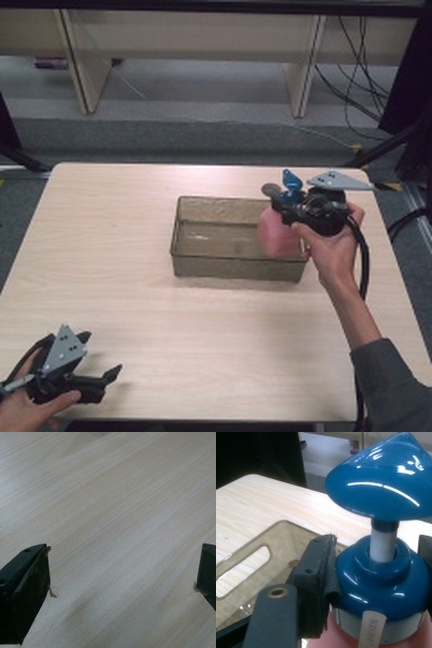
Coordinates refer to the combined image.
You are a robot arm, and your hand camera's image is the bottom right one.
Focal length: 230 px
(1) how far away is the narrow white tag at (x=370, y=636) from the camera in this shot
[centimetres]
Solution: 6.5
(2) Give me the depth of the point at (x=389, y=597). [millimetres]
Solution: 63
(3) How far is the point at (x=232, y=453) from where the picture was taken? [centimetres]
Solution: 124.3
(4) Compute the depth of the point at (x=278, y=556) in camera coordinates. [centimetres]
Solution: 33.9
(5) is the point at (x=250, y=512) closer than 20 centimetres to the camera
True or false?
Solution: False.
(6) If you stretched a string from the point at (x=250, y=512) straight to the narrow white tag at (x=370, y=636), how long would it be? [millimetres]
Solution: 464
